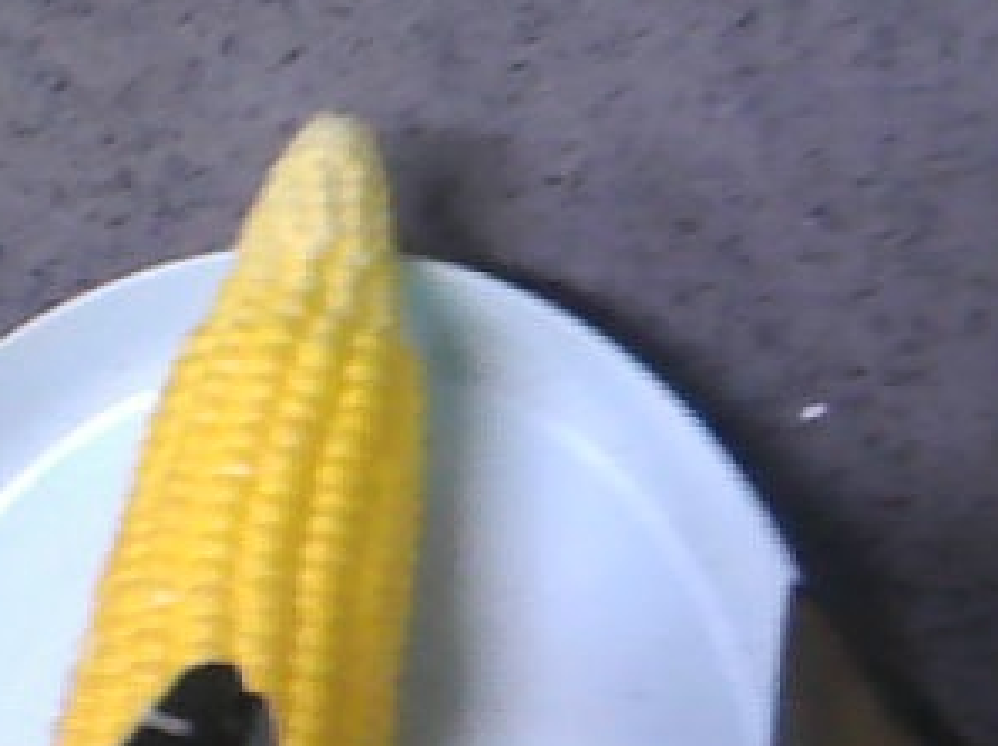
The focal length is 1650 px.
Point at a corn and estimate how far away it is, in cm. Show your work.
Location: (263, 552)
Opposite edges: (95, 615), (399, 653)
Size in pixels = √((399 − 95)² + (653 − 615)²) = 306 px
Real size ≈ 4.2 cm
Depth = focal length × real size / size in pixels = 1650 × 4.2 / 306 = 22.6 cm
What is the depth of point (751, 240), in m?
0.27
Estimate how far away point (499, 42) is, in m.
0.28
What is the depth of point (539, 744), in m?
0.25
